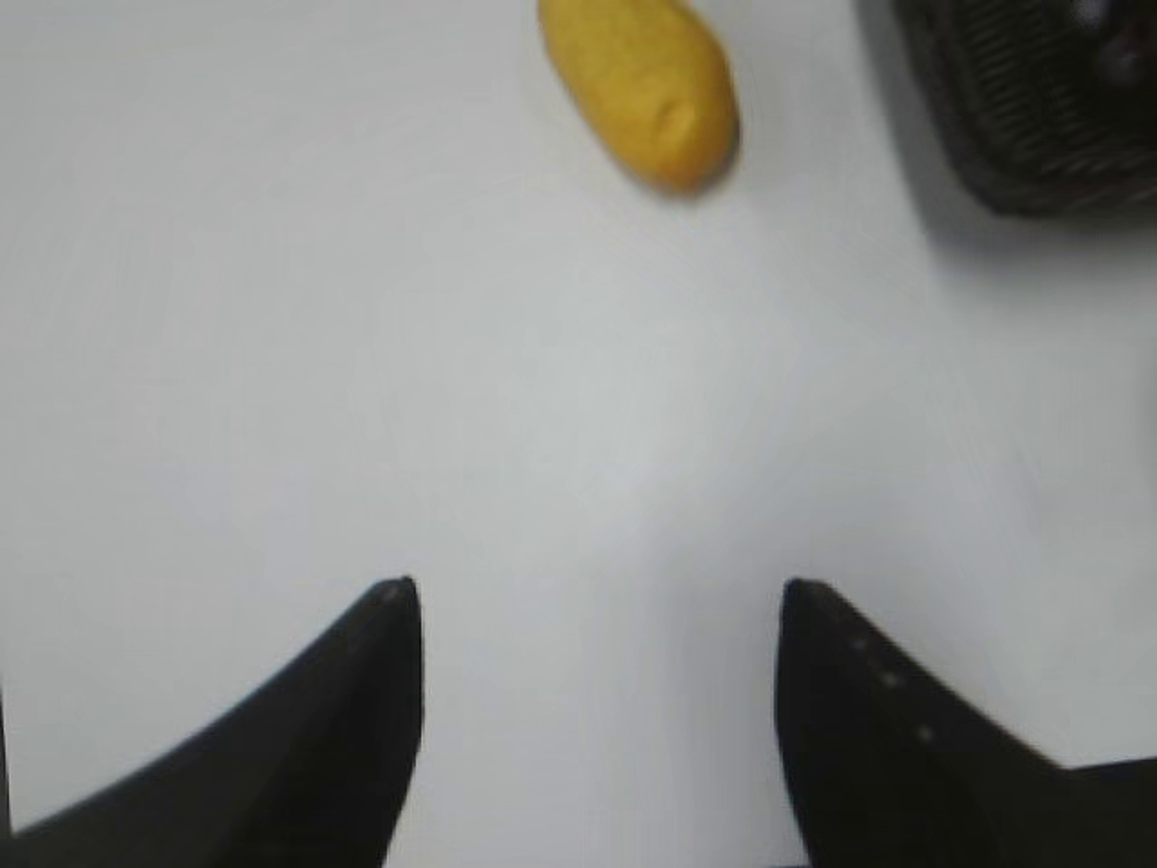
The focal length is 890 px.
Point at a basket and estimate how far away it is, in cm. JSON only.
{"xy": [1011, 125], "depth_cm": 30.3}
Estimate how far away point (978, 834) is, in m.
0.066
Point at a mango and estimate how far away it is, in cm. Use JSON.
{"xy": [642, 89], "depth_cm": 33.4}
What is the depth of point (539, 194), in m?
0.381
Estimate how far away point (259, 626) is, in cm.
37.9
